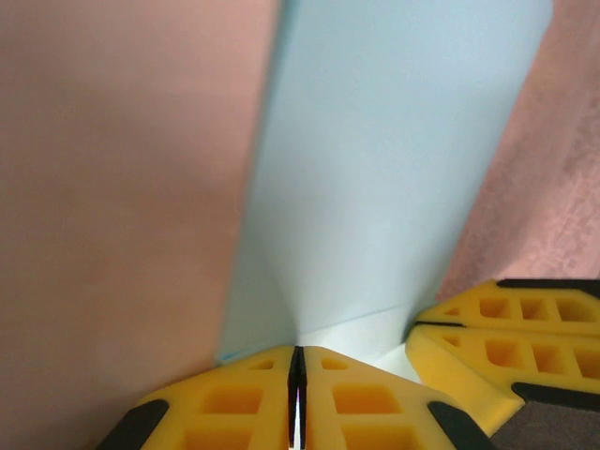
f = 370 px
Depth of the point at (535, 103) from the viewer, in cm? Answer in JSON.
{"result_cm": 13.7}
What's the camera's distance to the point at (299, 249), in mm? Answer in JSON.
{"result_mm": 82}
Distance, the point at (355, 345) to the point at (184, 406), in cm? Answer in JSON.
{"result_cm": 6.6}
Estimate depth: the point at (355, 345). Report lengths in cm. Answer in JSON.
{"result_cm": 11.6}
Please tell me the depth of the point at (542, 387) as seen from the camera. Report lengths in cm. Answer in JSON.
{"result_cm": 10.3}
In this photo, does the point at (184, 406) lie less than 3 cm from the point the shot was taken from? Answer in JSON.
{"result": false}
